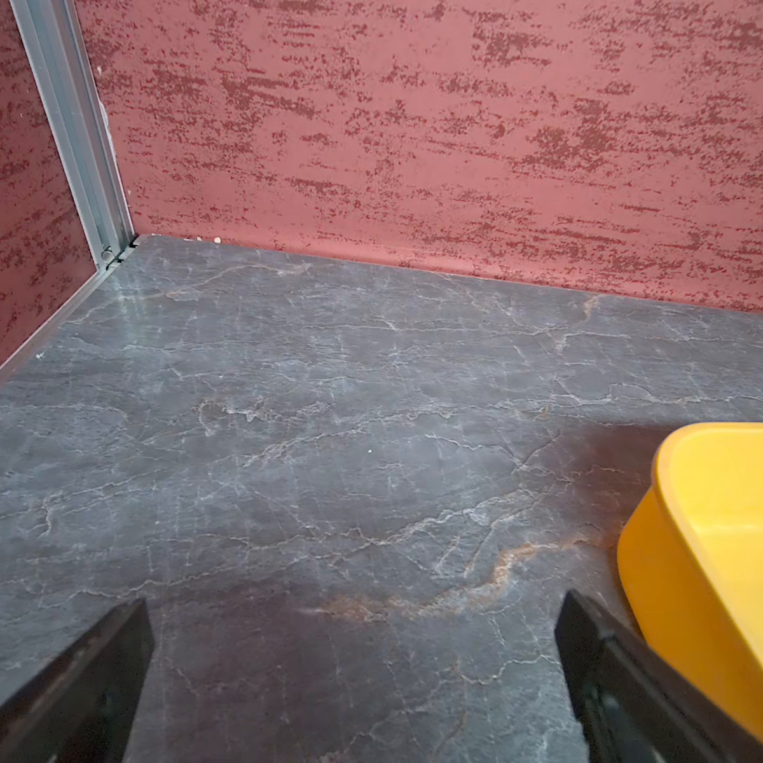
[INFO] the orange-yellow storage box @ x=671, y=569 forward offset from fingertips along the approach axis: 5.5 cm
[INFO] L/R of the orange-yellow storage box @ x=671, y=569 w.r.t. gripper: right
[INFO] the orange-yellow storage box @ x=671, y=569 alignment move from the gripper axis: right: 12.4 cm, then down: 5.0 cm
